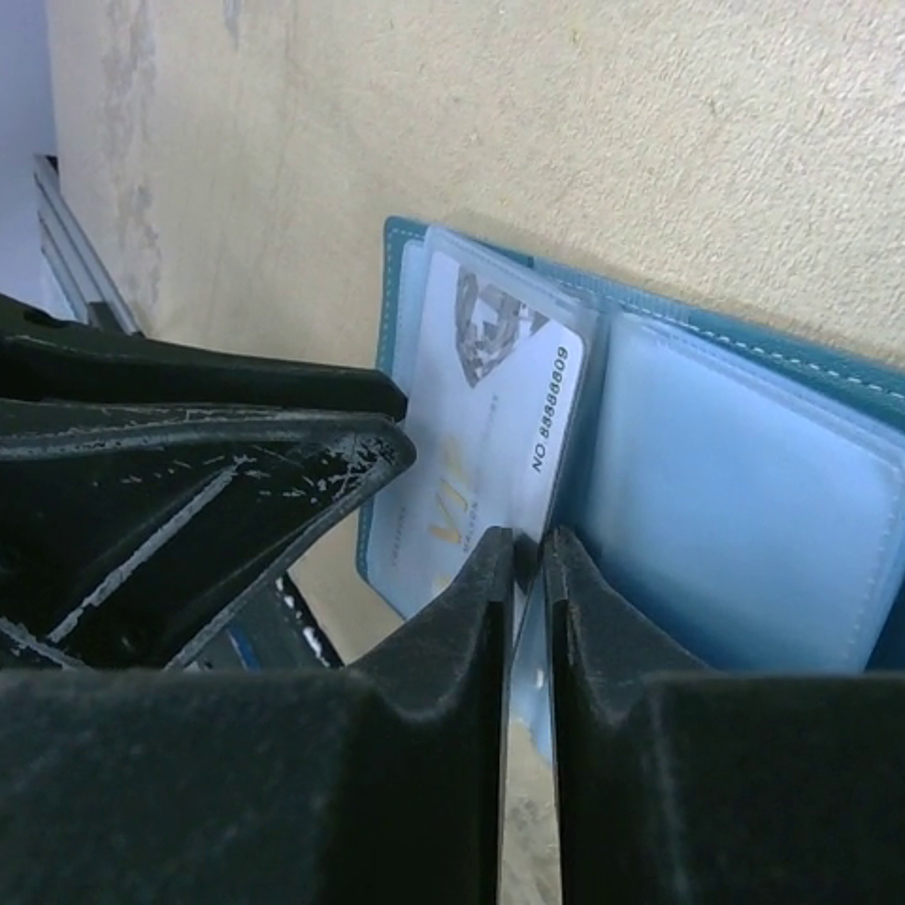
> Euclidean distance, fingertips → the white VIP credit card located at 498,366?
about 3.5 centimetres
